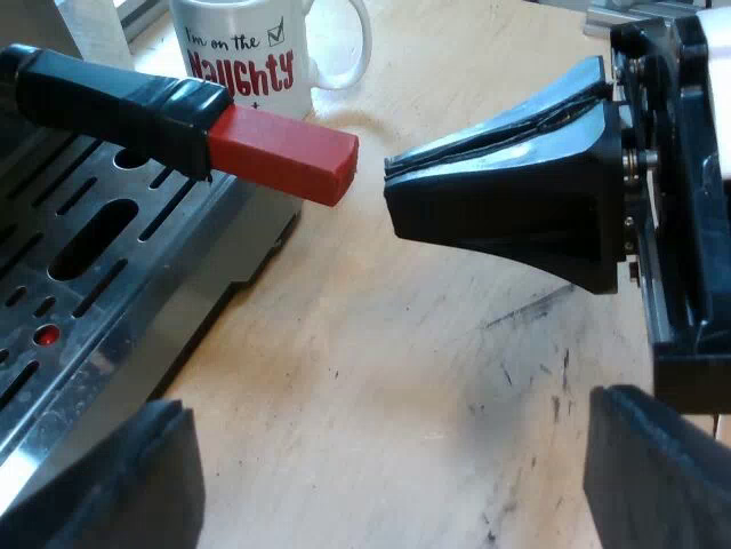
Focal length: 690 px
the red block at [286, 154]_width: 2.3cm.
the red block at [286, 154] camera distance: 21.9cm.
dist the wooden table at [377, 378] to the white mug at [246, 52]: 21.5cm.
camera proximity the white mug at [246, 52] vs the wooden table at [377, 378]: The wooden table.
